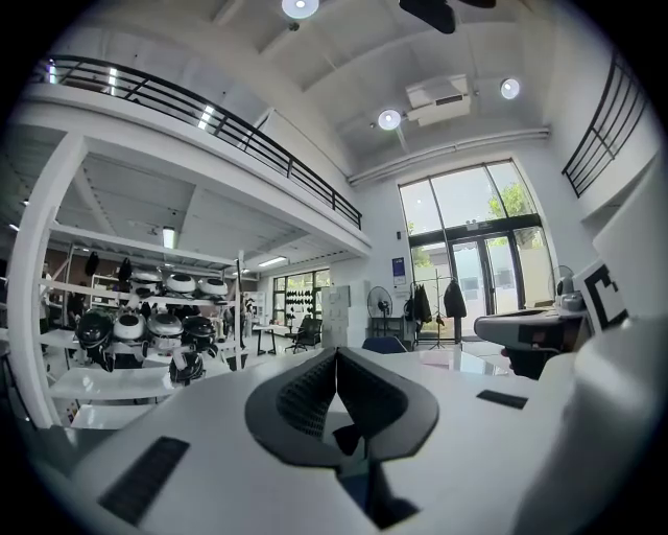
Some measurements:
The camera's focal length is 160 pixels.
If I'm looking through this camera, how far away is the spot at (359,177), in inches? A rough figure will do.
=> About 178in.
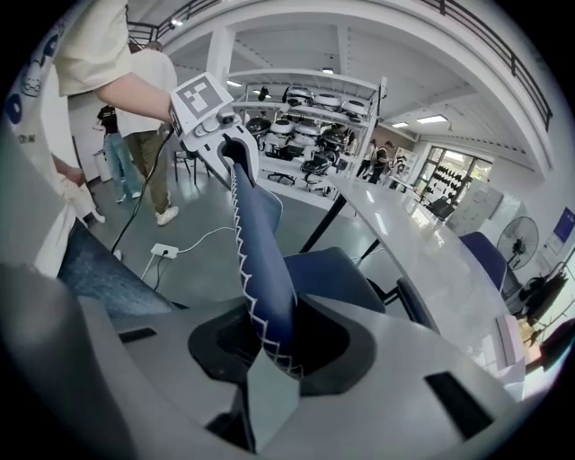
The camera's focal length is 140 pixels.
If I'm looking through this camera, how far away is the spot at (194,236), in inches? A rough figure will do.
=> About 44in.
